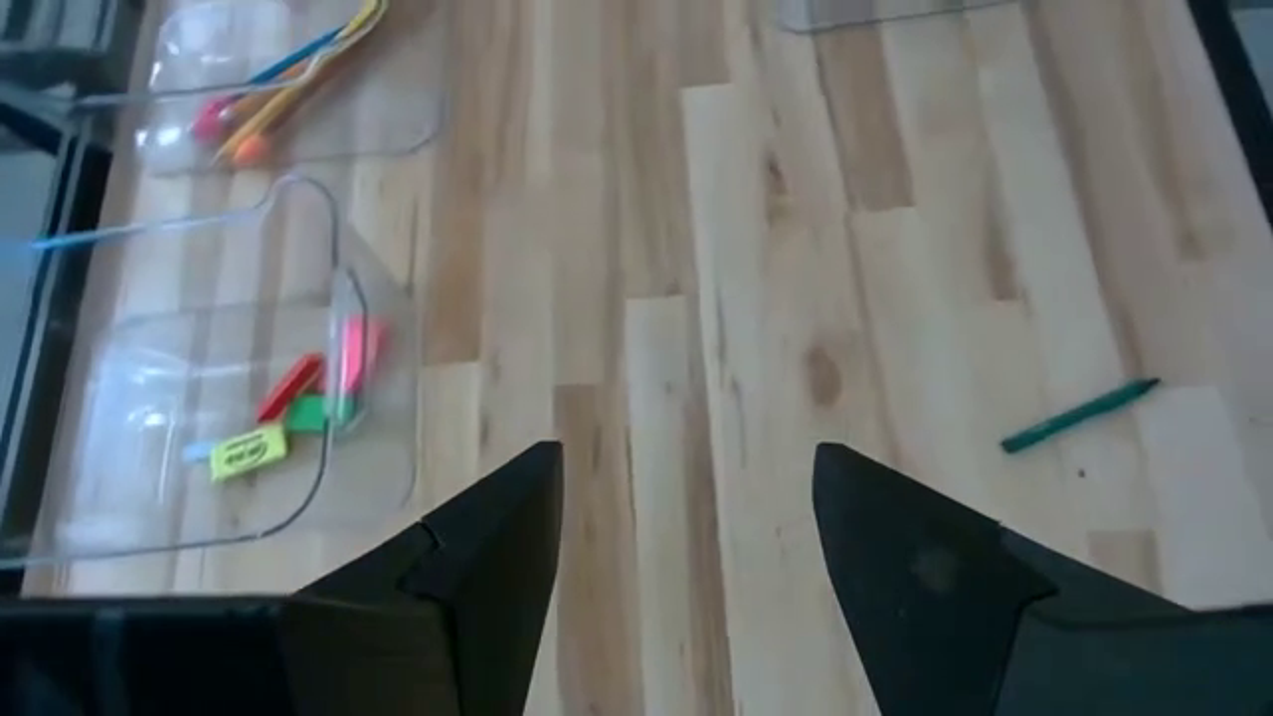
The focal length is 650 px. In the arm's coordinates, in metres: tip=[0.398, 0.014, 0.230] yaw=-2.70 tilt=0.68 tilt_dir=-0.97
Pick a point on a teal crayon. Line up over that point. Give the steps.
Teal crayon: pixel (1134, 390)
Going straight down, the gripper lands at: (722, 545)
Gap right in the image ≈ 0.217 m
Gap up in the image ≈ 0.075 m
Image right, in the arm's axes = (cos(yaw), sin(yaw)) = (cos(-2.70), sin(-2.70)) = (-0.904, -0.427)
Image up, in the arm's axes = (-sin(yaw), cos(yaw)) = (0.427, -0.904)
Move = gap right · image right + gap up · image up = 0.217 · (-0.904, -0.427) + 0.075 · (0.427, -0.904) = (-0.164, -0.160) m
New position = tip + move = (0.398, 0.014) + (-0.164, -0.160) = (0.234, -0.146) m
Length of the move = √((-0.164)² + (-0.160)²) = 0.229 m
Lined up before the move (within 0.02 m)? 0.229 ≥ 0.02, so no
